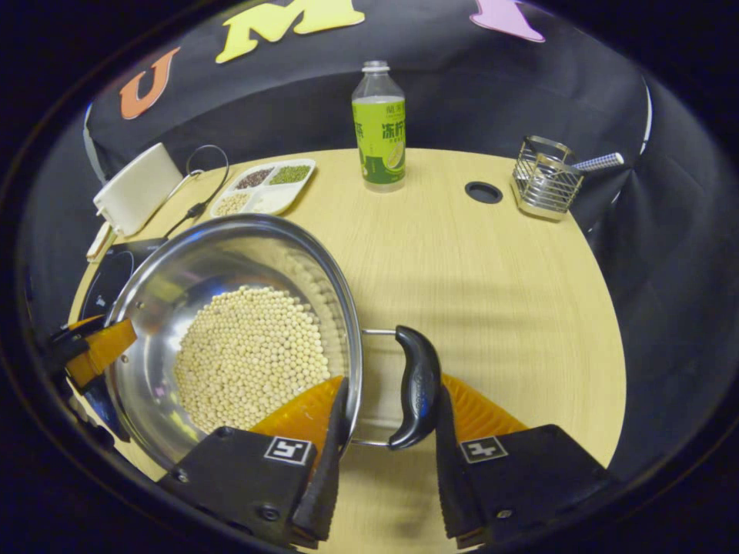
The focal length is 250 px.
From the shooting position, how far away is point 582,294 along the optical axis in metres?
0.206

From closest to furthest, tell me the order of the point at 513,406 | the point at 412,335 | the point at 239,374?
the point at 412,335 → the point at 513,406 → the point at 239,374

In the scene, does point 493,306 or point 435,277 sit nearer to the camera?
point 493,306

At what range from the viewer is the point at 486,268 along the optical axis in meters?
0.243

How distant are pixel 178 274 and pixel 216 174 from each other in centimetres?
39.9

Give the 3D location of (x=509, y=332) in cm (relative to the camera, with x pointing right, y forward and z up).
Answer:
(13.0, 19.8, -5.8)

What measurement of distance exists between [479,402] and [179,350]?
279mm

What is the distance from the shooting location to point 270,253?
0.655ft

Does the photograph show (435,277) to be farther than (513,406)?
Yes

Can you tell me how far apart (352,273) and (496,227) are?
191 mm

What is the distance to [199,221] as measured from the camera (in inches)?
13.72

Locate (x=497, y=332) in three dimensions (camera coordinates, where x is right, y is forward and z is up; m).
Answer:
(0.118, 0.200, -0.058)

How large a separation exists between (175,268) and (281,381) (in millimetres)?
169

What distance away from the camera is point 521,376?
0.171 m

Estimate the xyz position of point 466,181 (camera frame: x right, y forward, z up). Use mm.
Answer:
(149, 340, 171)

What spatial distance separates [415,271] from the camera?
24.9 centimetres

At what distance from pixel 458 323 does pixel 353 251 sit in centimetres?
14.2

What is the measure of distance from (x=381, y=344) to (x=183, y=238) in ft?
0.736

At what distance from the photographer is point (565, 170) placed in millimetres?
202

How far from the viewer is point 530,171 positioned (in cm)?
25.1

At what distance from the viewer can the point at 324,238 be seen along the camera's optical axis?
11.52 inches

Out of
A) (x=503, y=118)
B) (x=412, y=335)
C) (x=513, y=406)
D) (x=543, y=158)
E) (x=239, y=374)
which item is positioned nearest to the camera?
(x=412, y=335)

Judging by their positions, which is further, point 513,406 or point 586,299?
point 586,299
